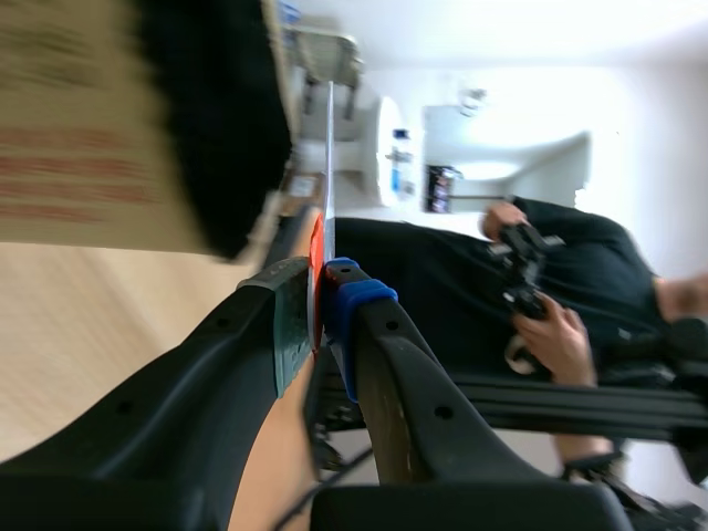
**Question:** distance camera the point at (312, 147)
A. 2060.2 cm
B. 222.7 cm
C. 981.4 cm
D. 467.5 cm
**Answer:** B

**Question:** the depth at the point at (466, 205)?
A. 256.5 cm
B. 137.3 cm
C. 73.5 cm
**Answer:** A

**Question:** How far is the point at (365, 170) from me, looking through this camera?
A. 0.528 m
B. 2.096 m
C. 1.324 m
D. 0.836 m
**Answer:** B

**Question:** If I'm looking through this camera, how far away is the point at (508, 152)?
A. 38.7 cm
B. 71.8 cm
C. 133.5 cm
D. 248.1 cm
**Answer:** D

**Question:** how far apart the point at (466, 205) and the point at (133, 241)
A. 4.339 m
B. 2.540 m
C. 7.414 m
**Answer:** B

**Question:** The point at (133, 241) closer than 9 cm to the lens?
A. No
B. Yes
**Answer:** A

